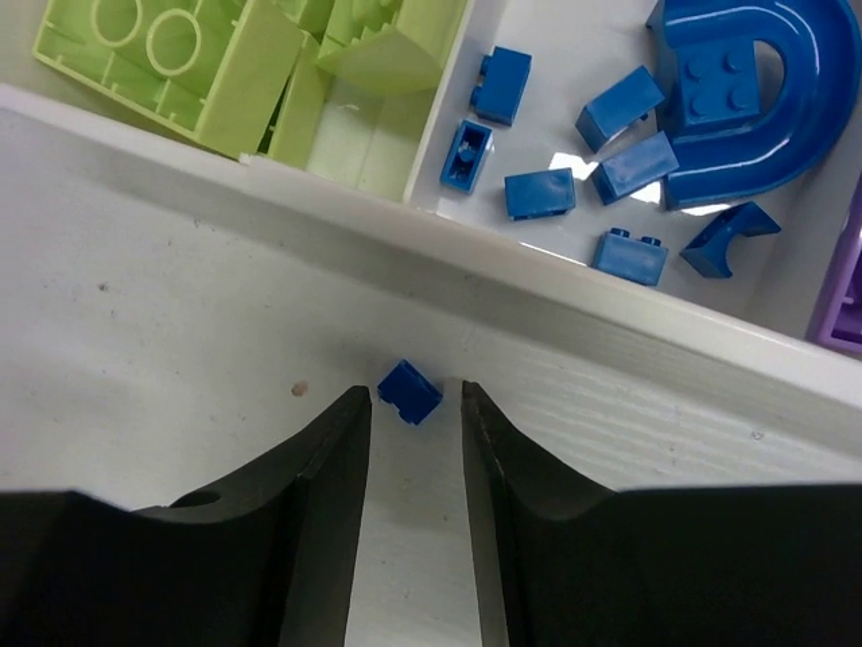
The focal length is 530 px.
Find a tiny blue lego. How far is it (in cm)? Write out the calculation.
Position in the image: (406, 390)
Edge pixels: (389, 375), (429, 413)
Size in the image = √((429 - 389)² + (413 - 375)²) = 55 px
Real size ≈ 1.5 cm
Distance = focal length · real size / size in the image = 530 · 1.5 / 55 = 14.5 cm
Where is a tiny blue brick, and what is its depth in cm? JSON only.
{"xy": [644, 162], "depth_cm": 12.1}
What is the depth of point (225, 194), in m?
0.157
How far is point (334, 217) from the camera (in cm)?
8.9
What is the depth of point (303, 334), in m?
0.157
